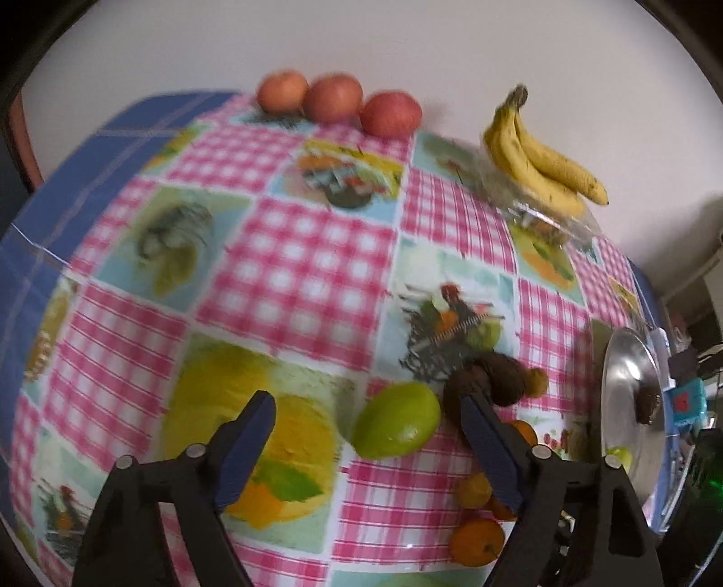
(1) What's the camera depth reading for the table @ (288,252)? No need to be exact.
Solution: around 20 cm
(2) Distance between the green fruit @ (396,425) and the surface at (593,345) please
No need to be exact.
Solution: around 27 cm
(3) Figure out whether the surface at (365,346) or the surface at (280,516) is nearer the camera.
Solution: the surface at (280,516)
(4) Need depth of the green fruit @ (396,425) from the camera. No need to be exact.
Solution: around 14 cm
(5) How far is the table @ (288,252) to the surface at (437,195)? No need to be exact.
Solution: around 17 cm
(6) At what distance from the camera does the surface at (593,345) appear? No need to be exact.
Solution: around 24 cm
(7) Can you tell how far the surface at (483,93) is from the camera? No need to be exact.
Solution: around 28 cm
